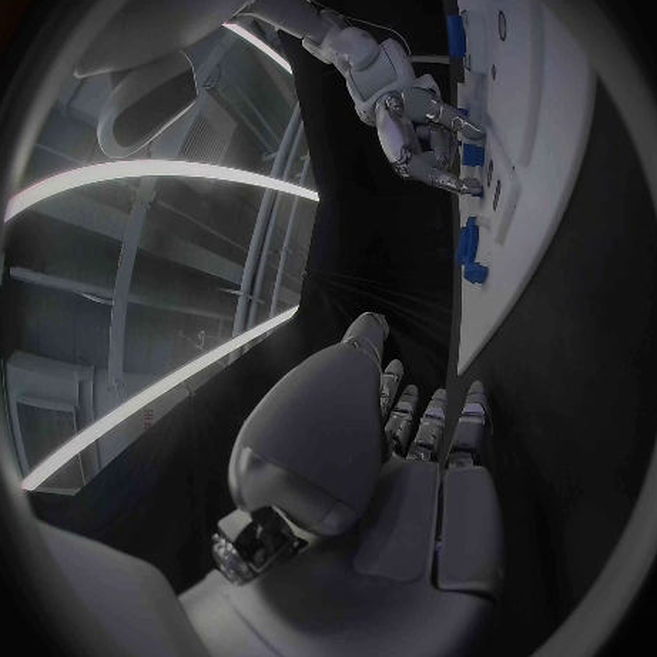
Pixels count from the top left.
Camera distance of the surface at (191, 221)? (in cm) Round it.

About 177 centimeters.

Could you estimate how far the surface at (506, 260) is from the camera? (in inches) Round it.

About 3 inches.

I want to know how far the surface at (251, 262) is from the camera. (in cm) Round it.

About 226 centimeters.

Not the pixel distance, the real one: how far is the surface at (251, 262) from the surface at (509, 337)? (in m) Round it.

About 2.50 meters.

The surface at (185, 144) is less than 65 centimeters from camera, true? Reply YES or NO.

NO.

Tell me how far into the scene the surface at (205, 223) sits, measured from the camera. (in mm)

About 1919 millimeters.

